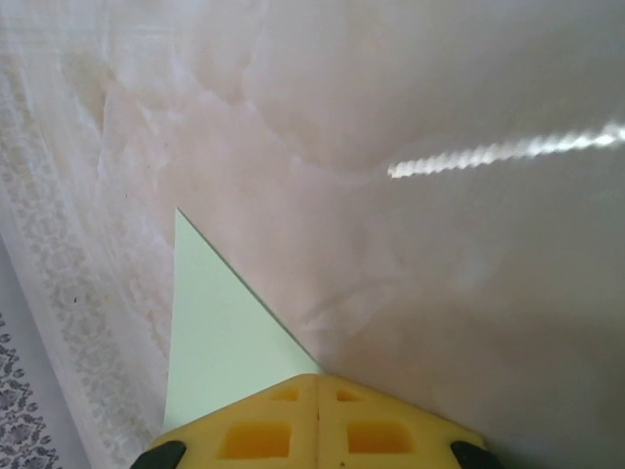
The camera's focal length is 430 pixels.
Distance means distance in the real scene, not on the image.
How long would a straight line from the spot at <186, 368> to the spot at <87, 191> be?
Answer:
0.092 m
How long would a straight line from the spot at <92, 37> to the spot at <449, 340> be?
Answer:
0.139 m
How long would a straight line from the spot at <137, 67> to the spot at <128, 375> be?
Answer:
0.187 m
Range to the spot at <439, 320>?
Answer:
0.065 m
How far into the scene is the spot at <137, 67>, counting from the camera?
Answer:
0.117 m
